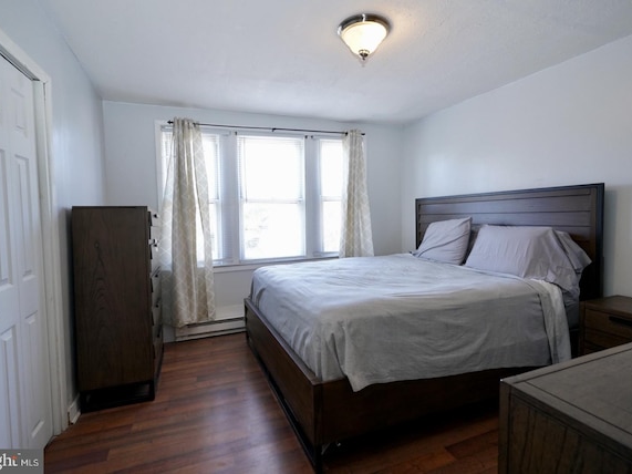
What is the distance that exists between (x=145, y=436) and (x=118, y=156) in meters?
2.73

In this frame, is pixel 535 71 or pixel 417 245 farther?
pixel 417 245

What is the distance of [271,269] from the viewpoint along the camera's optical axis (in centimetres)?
304

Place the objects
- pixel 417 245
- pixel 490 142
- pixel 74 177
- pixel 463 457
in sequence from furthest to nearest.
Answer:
pixel 417 245 > pixel 490 142 > pixel 74 177 > pixel 463 457

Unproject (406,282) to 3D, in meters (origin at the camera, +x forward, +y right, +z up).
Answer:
(2.38, 0.68, -0.34)

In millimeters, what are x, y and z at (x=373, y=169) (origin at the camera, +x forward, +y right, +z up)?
(4475, 809, 934)

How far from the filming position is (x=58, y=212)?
6.69ft

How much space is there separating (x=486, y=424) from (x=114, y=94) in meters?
4.18

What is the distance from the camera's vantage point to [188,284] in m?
3.47

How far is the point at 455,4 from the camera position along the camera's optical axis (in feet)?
6.15

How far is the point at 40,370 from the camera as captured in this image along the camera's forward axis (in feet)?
6.05

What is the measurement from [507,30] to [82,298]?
11.1 feet

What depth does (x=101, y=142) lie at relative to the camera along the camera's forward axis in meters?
3.26

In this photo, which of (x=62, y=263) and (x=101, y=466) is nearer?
(x=101, y=466)

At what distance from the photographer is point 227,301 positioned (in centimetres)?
387

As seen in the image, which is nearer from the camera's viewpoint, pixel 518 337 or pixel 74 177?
pixel 518 337

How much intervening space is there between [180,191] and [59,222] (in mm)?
1467

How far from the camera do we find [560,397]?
2.19ft

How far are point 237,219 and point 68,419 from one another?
2345 mm

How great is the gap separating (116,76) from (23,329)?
220 cm

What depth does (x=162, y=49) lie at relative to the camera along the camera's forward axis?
2373 millimetres

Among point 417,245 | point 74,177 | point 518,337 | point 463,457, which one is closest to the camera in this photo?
point 463,457

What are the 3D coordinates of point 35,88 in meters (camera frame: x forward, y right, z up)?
(1.85, -1.58, 0.84)
